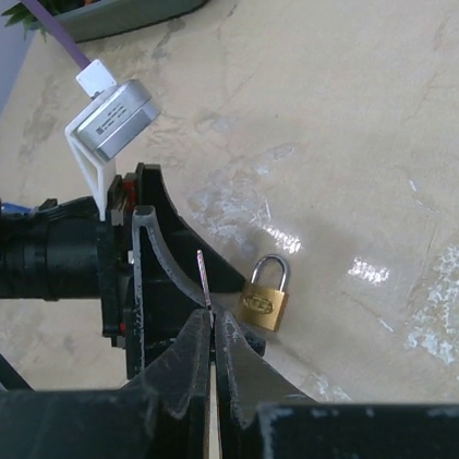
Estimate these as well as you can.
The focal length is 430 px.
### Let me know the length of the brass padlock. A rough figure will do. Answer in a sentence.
The real-world length of the brass padlock comes to approximately 6 cm.

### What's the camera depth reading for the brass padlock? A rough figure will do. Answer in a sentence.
The scene depth at the brass padlock is 33 cm.

